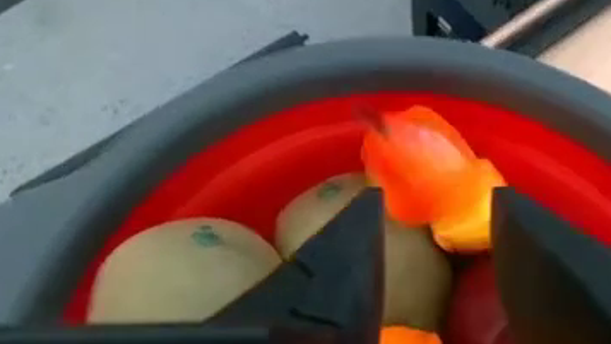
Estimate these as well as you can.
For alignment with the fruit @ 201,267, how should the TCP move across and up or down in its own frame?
Go 5.4 cm left and 2.5 cm down.
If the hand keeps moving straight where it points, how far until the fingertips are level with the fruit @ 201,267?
Around 1.4 cm to go.
